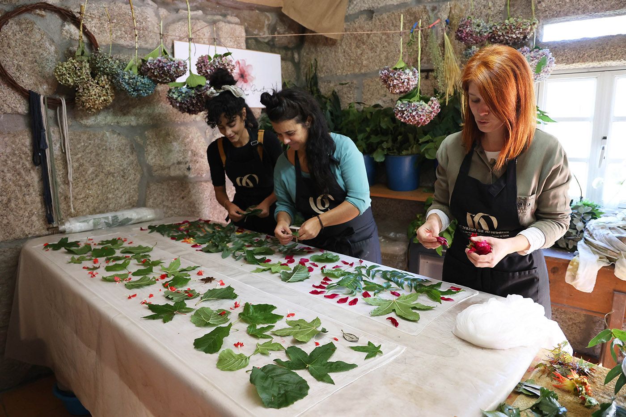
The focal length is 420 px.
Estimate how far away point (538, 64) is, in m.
2.244
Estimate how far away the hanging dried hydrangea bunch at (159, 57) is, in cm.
227.0
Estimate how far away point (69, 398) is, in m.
2.008
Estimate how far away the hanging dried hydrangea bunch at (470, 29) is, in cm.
239.8
